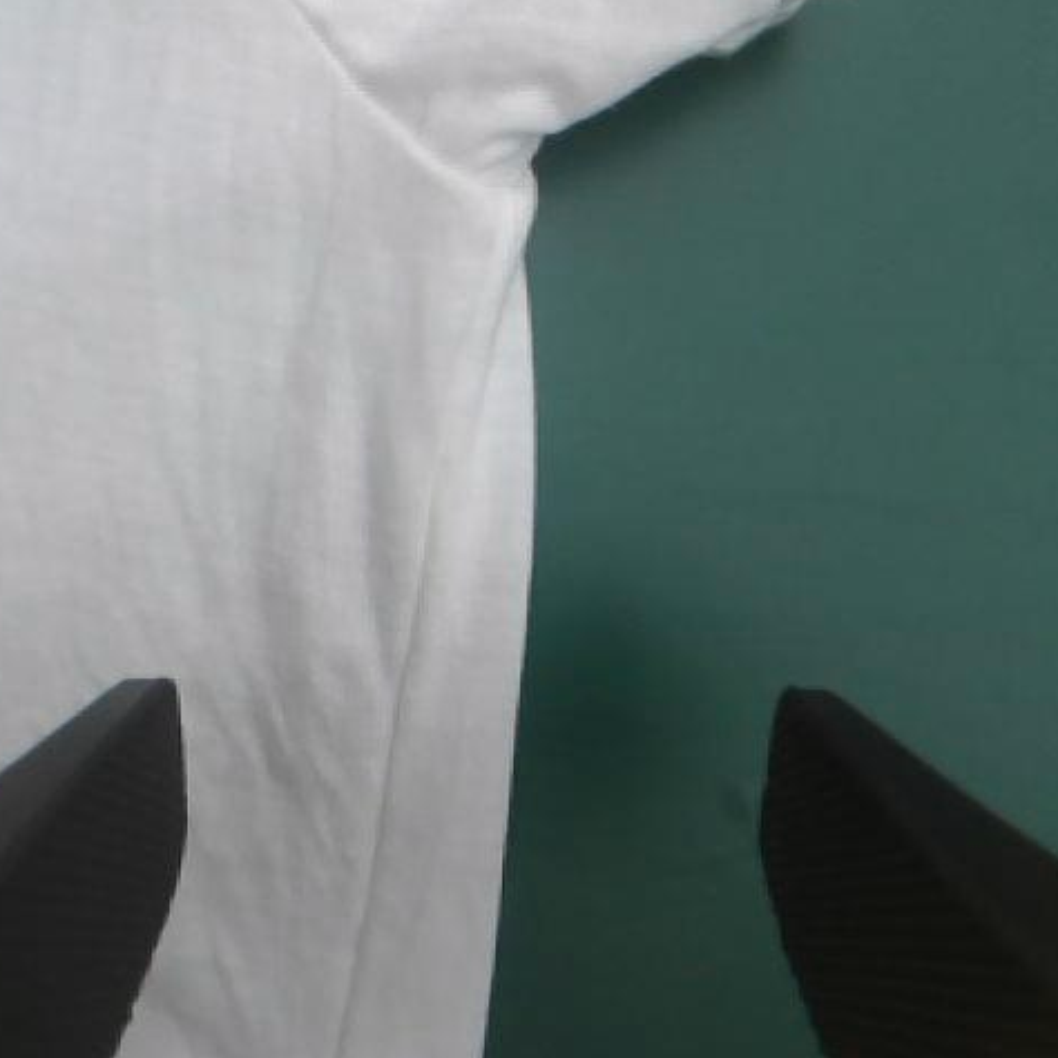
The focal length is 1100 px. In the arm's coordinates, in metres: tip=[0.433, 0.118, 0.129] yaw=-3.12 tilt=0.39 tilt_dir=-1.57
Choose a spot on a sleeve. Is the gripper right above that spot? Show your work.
Sleeve: pixel (483, 72)
Where the gripper would land: (468, 693)
Offset right in the picture ≈ 0.001 m
Offset up in the picture ≈ 0.095 m
Picture right, in the arm's axes = (cos(yaw), sin(yaw)) = (cos(-3.12), sin(-3.12)) = (-1.000, -0.022)
Picture up, in the arm's axes = (-sin(yaw), cos(yaw)) = (0.022, -1.000)
Move = offset right · picture right + offset up · picture up = 0.001 · (-1.000, -0.022) + 0.095 · (0.022, -1.000) = (0.001, -0.095) m
Target = tip + move = (0.433, 0.118) + (0.001, -0.095) = (0.434, 0.023) m
Distance to move = √(0.001² + (-0.095)²) = 0.095 m
Lined up (within 0.02 m)? 0.095 ≥ 0.02, so no
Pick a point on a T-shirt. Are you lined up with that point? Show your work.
T-shirt: pixel (141, 329)
Where the gripper would land: (468, 693)
Offset right in the picture ≈ -0.049 m
Offset up in the picture ≈ 0.054 m
Picture right, in the arm's axes = (cos(yaw), sin(yaw)) = (cos(-3.12), sin(-3.12)) = (-1.000, -0.022)
Picture up, in the arm's axes = (-sin(yaw), cos(yaw)) = (0.022, -1.000)
Move = offset right · picture right + offset up · picture up = -0.049 · (-1.000, -0.022) + 0.054 · (0.022, -1.000) = (0.050, -0.053) m
Target = tip + move = (0.433, 0.118) + (0.050, -0.053) = (0.483, 0.065) m
Distance to move = √(0.050² + (-0.053)²) = 0.073 m
Lined up (within 0.02 m)? 0.073 ≥ 0.02, so no
